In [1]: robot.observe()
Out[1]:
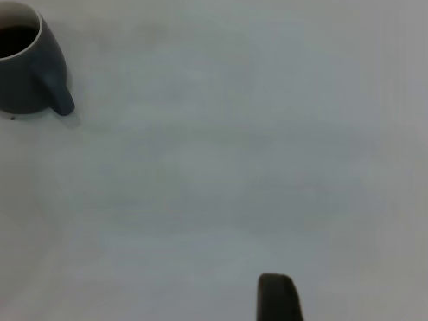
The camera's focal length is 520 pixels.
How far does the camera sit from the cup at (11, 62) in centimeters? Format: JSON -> {"estimate_cm": 48.7}
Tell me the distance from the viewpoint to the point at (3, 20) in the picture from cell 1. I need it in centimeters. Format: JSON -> {"estimate_cm": 53.5}
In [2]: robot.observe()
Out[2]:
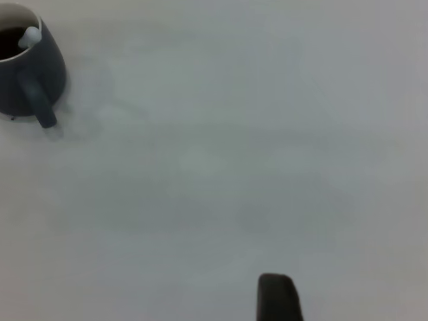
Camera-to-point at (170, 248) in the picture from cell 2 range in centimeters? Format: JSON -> {"estimate_cm": 48.4}
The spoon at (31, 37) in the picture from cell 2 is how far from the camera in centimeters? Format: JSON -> {"estimate_cm": 49.8}
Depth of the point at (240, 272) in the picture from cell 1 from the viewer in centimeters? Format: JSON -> {"estimate_cm": 47.6}
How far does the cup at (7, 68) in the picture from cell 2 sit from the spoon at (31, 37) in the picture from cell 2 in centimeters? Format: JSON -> {"estimate_cm": 3.7}
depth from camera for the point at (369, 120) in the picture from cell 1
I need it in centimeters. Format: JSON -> {"estimate_cm": 56.8}
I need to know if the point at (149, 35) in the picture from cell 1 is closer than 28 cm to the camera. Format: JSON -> {"estimate": false}
